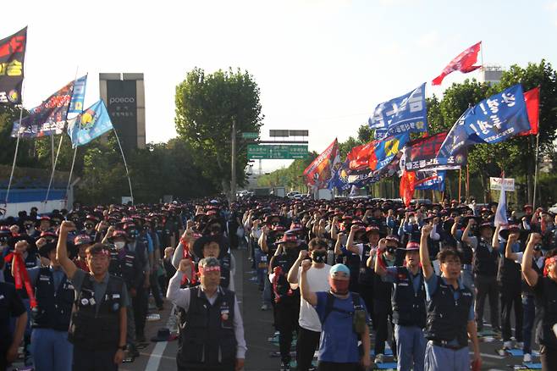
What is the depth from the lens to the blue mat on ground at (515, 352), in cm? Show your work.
Edge pixels: (506, 352), (523, 352)
Real size parallel to the image plane ≈ 23.0 cm
Size in pixels = 523 - 506 = 17 px
Focal length ≈ 710 px
Distance = focal length · real size / size in pixels = 710 · 23.0 / 17 = 960.6 cm
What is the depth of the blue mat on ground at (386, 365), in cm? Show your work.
Edge pixels: (374, 366), (396, 366)
Real size parallel to the image plane ≈ 28.8 cm
Size in pixels = 396 - 374 = 22 px
Distance = focal length · real size / size in pixels = 710 · 28.8 / 22 = 929.5 cm
